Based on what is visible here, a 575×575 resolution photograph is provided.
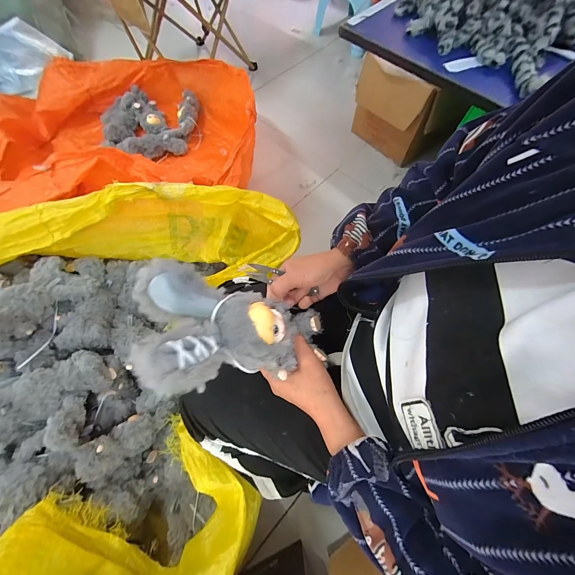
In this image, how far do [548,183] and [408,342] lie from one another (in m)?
0.148

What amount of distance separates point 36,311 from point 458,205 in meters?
0.740

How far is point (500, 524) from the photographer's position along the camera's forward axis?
14.8 centimetres

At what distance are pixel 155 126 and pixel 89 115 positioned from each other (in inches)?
12.84

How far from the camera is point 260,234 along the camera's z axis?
0.652m

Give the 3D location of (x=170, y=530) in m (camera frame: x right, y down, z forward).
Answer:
(-0.240, 0.502, 0.545)

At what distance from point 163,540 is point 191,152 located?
1203mm

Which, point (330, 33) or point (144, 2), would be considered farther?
point (330, 33)

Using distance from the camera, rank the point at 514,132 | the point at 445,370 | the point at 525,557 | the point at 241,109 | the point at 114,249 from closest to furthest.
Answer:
the point at 525,557, the point at 445,370, the point at 514,132, the point at 114,249, the point at 241,109

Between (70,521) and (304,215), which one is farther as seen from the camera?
(304,215)

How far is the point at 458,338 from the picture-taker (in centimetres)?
19.7

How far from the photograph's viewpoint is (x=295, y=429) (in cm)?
32.9

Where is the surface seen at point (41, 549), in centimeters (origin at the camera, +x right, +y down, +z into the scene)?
(-37.0, 39.5, 39.8)

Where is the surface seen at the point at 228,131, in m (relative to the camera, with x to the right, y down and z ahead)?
(-0.244, -0.646, 1.093)

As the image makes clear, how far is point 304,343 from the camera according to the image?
335 millimetres

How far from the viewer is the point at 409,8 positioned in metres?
0.460

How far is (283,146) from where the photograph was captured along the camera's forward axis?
1131mm

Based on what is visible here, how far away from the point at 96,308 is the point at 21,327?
0.403 feet

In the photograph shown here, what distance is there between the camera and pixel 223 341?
0.899 feet

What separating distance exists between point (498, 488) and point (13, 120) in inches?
60.75

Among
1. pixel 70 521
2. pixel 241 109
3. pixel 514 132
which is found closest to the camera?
pixel 514 132

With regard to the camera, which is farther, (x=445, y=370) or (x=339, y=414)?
(x=339, y=414)

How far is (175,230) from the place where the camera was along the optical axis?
691mm
